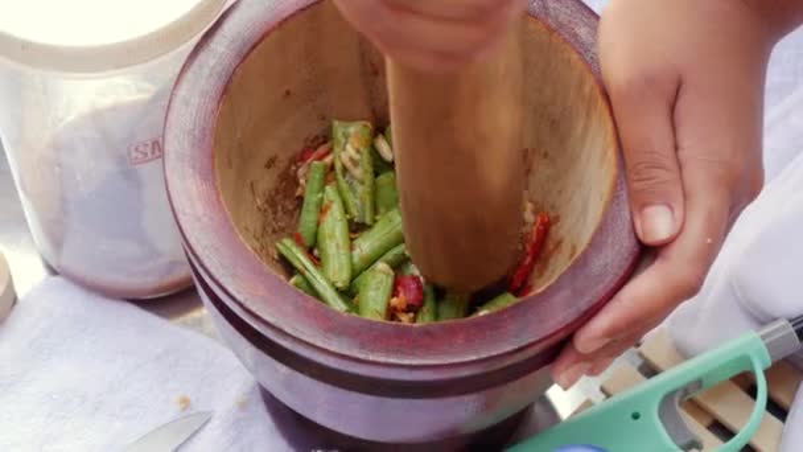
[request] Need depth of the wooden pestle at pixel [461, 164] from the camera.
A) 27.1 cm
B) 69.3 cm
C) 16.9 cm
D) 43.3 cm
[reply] B)
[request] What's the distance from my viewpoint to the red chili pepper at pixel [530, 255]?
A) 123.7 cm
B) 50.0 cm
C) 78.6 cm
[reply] C)
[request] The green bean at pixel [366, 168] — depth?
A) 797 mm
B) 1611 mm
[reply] A)
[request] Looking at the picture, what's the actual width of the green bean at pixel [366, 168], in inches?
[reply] 0.7 in
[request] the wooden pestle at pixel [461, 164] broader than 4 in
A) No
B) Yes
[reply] A)
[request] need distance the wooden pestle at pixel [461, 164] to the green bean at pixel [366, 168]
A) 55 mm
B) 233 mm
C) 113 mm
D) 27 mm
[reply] C)
